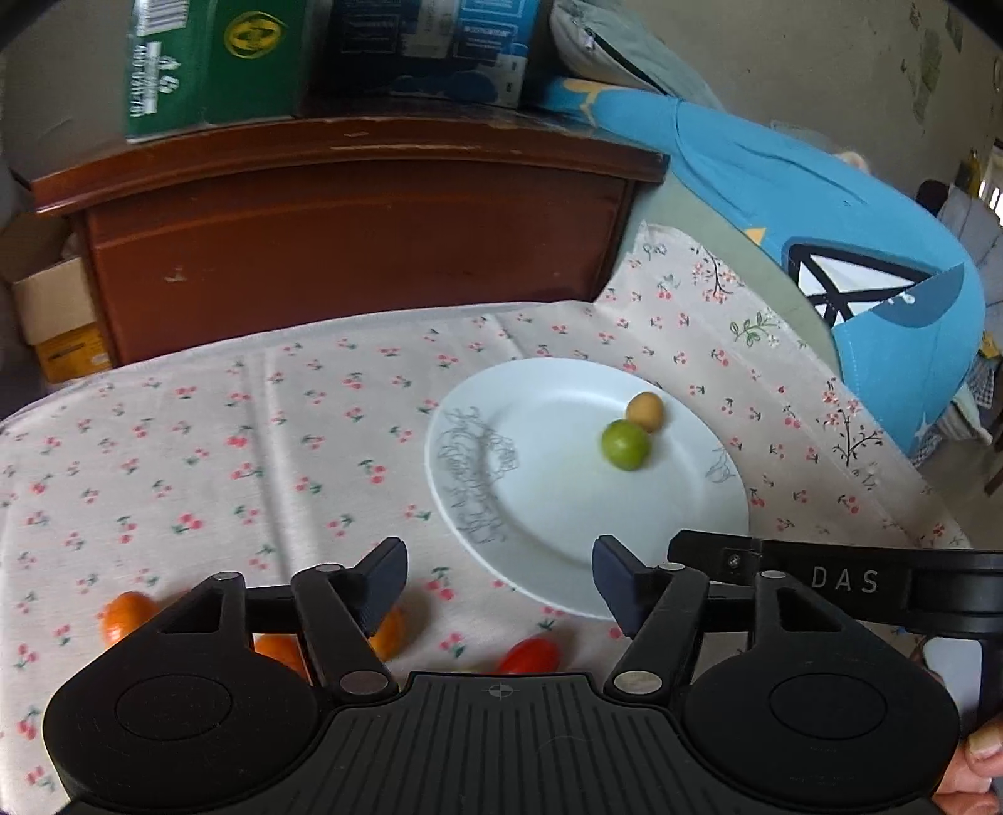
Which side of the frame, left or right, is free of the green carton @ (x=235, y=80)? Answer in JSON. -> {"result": "right"}
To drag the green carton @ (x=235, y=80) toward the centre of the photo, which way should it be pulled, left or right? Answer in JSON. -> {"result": "right"}
